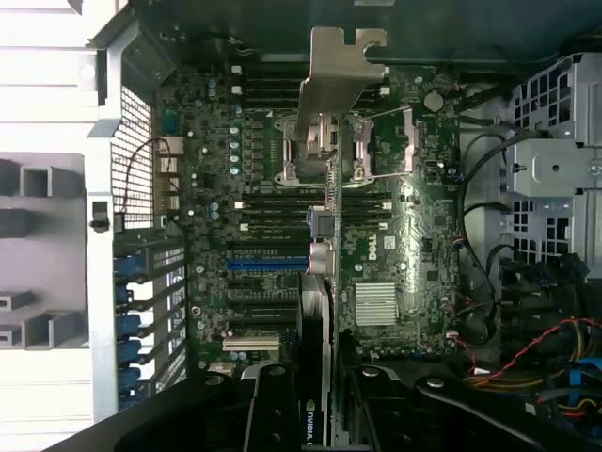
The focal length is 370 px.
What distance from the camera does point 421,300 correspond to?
0.390 metres

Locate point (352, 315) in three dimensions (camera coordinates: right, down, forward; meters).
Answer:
(0.055, 0.090, 0.388)

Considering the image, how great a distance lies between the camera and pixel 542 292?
31.8 centimetres

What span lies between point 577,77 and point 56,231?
518mm

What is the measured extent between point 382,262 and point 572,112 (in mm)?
212

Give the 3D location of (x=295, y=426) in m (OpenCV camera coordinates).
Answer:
(-0.001, 0.041, 0.078)

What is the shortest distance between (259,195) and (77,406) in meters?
0.306

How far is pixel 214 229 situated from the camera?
383 millimetres

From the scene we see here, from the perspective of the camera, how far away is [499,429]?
3.15 inches

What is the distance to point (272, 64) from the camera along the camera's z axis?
377mm

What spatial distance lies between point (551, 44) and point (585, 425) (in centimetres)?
33.7

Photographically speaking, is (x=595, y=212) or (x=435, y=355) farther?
(x=435, y=355)

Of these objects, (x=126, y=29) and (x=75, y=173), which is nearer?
(x=126, y=29)

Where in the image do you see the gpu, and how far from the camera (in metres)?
[322,283], 0.146 metres

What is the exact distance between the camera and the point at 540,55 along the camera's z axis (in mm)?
369

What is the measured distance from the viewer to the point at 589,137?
1.017ft

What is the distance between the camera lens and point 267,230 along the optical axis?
0.383m

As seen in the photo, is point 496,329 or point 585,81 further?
point 496,329

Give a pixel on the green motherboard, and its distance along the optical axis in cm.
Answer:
(395, 245), 38.7 cm
